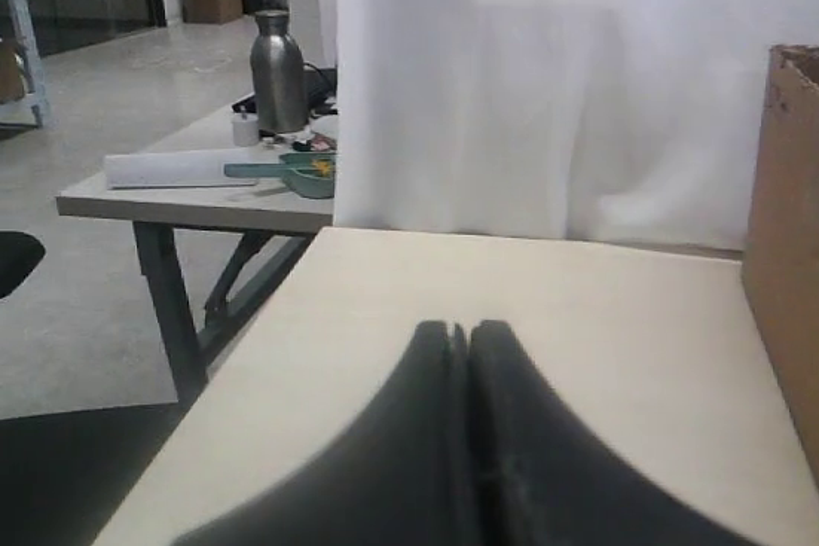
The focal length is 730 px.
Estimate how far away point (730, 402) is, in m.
0.48
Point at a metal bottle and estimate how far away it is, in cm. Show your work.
Position in the image: (275, 52)
Edge pixels: (271, 11), (285, 131)
Span in the image = sqrt((285 - 271)^2 + (131 - 11)^2) = 121 px
Actual span: about 15.3 cm
Distance from the camera = focal length * actual span / span in the image = 730 * 15.3 / 121 = 92.3 cm
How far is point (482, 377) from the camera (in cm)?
9.7
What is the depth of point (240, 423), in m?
0.45
